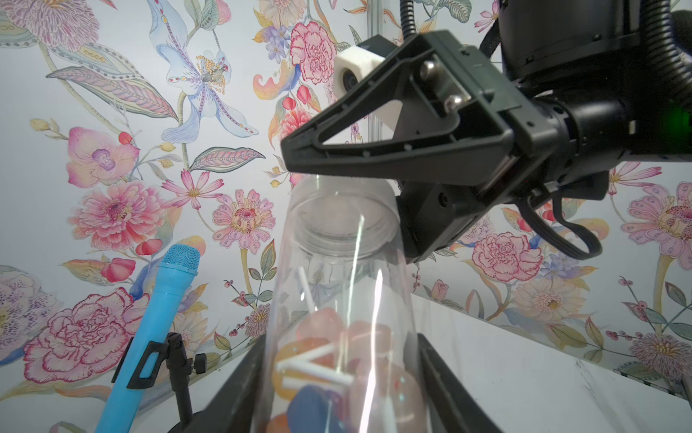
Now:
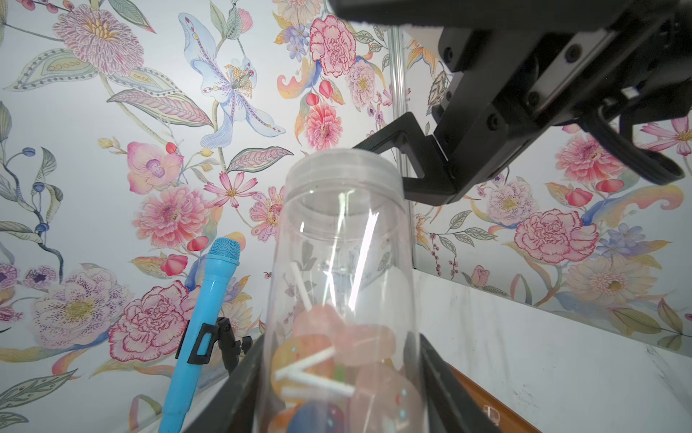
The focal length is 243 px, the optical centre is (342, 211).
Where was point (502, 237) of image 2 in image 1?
[461, 254]
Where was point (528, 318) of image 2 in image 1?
[480, 331]
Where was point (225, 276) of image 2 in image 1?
[180, 288]
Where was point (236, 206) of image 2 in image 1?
[197, 207]
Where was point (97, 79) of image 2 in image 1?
[36, 49]
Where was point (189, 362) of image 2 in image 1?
[129, 386]
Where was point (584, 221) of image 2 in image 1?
[531, 244]
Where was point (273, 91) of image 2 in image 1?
[247, 90]
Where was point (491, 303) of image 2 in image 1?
[449, 317]
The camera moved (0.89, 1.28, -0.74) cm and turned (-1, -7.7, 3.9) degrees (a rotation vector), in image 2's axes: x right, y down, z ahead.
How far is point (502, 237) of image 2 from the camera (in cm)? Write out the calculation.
In image 1: (461, 254)
Lens distortion: small
With the camera's turn undone = (461, 254) rotated by (1, 7.7, -3.9) degrees = (507, 243)
Parallax in y = 243 - 237 = 6 px, too small to triangulate
Depth by eye ~ 69.4 cm
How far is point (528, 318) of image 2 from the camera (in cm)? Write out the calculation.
In image 1: (480, 331)
Lens distortion: small
With the camera's turn undone = (480, 331) rotated by (1, 7.7, -3.9) degrees = (534, 325)
Parallax in y = 325 - 318 = 7 px, too small to triangulate
Depth by eye ~ 56.2 cm
